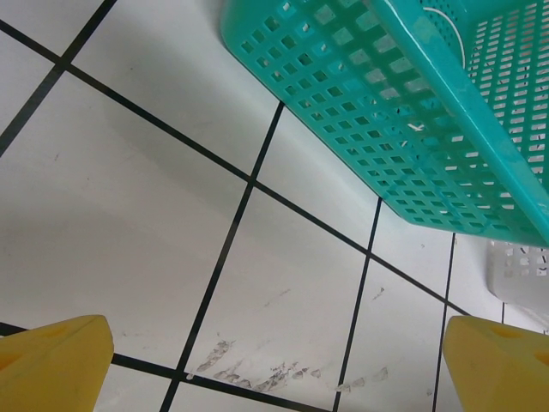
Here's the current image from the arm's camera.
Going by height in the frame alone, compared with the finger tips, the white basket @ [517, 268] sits higher.
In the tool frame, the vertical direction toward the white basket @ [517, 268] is down.
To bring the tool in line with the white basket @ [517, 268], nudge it right.
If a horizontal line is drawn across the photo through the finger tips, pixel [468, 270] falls above it.
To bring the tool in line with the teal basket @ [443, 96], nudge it right.
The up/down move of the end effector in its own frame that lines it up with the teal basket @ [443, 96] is 6 centimeters up.
